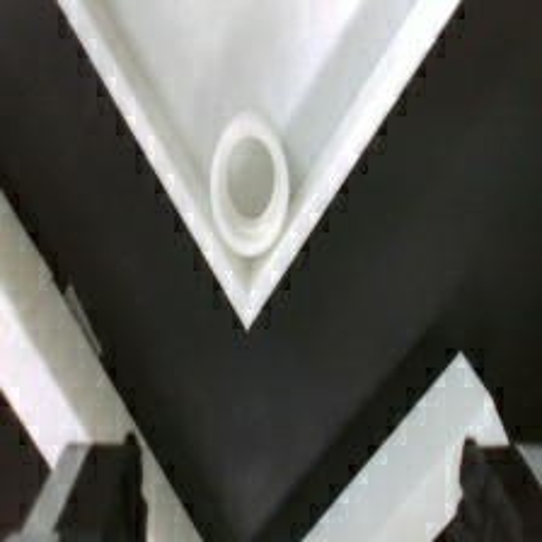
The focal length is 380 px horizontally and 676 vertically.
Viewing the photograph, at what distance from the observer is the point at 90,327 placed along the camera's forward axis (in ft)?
0.629

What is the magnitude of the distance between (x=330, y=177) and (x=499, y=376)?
0.125 m

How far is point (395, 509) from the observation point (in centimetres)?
18.5

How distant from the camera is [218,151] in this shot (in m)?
0.153

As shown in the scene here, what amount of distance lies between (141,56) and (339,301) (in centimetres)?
11.3

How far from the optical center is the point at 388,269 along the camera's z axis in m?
0.191

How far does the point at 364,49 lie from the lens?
0.551 ft

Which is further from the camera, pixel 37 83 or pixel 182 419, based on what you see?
pixel 182 419

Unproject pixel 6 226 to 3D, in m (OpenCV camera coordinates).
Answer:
(-0.122, -0.010, 0.173)

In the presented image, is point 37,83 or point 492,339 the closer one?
point 37,83

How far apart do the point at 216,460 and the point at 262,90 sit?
113 millimetres

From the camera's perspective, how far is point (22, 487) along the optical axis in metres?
0.209

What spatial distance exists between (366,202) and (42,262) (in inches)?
6.11

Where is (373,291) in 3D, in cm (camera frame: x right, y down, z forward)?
(5.0, 0.7, 19.3)

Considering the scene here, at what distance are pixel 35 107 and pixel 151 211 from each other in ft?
0.184

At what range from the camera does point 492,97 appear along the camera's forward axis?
0.181m

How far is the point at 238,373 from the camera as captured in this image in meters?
0.199

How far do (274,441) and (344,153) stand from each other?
0.336 ft

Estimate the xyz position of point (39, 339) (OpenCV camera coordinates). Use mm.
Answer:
(-104, 18, 169)

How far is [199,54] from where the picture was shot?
0.168 metres
